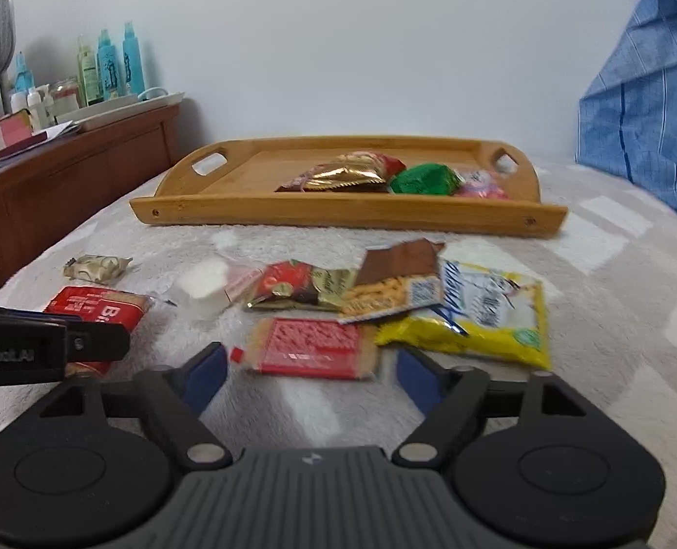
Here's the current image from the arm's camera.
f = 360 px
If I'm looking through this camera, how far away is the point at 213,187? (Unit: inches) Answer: 14.3 inches
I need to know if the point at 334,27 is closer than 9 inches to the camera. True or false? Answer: false
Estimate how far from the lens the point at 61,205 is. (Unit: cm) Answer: 39.6 centimeters
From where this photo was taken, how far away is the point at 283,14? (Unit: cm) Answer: 56.3 centimeters
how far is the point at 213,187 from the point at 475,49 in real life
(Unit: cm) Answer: 53.7 centimeters
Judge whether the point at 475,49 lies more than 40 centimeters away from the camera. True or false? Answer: true
